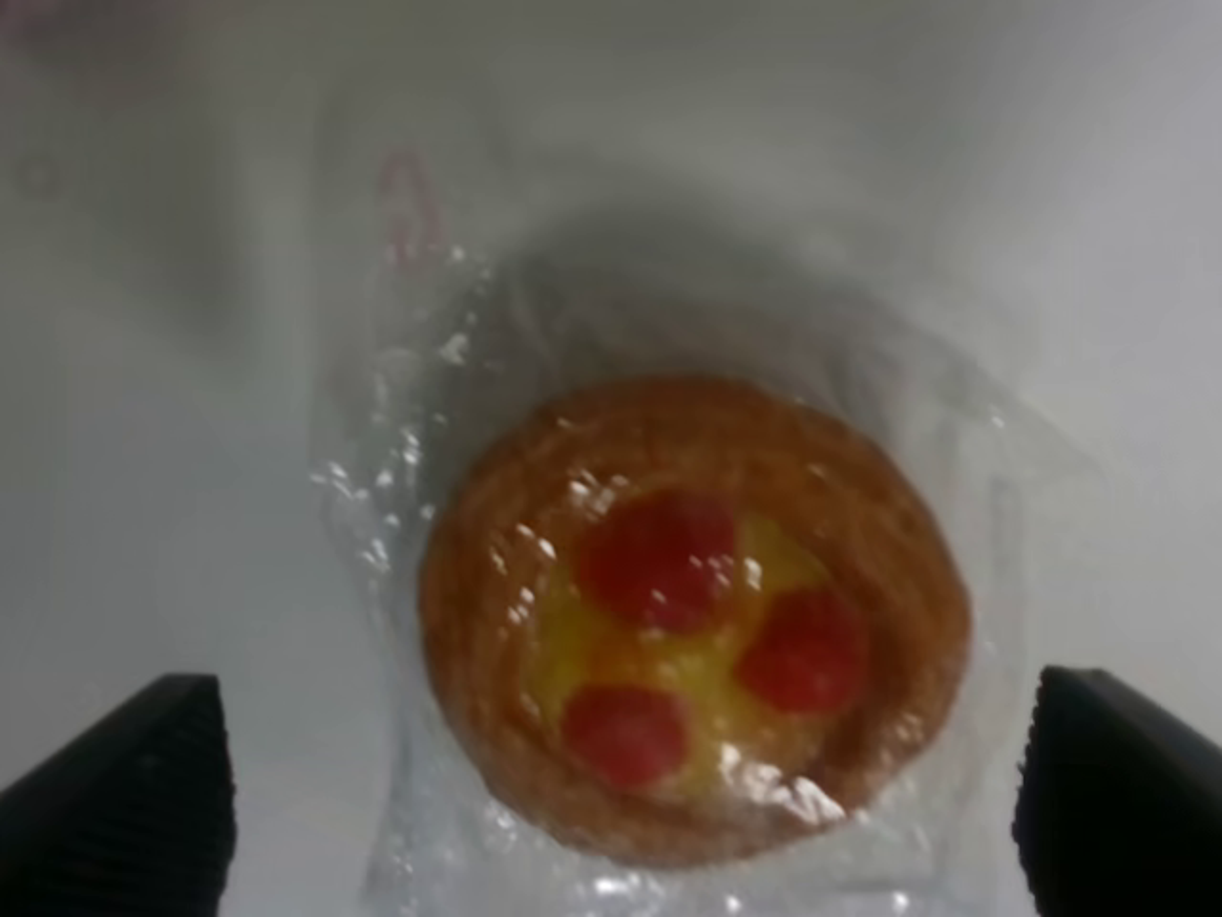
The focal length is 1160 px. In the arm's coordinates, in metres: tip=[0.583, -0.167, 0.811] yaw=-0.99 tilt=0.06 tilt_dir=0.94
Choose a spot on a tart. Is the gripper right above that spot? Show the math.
Tart: pixel (692, 619)
Where the gripper would land: (633, 637)
Error right in the picture ≈ 0.007 m
Error up in the picture ≈ 0.002 m
Picture right, in the arm's axes = (cos(yaw), sin(yaw)) = (cos(-0.99), sin(-0.99)) = (0.549, -0.836)
Picture up, in the arm's axes = (-sin(yaw), cos(yaw)) = (0.836, 0.549)
Move = error right × picture right + error up × picture up = 0.007 × (0.549, -0.836) + 0.002 × (0.836, 0.549) = (0.006, -0.005) m
New position = tip + move = (0.583, -0.167) + (0.006, -0.005) = (0.589, -0.172) m
Length of the move = √(0.006² + (-0.005)²) = 0.008 m
Lined up (within 0.02 m)? 0.008 < 0.02, so yes
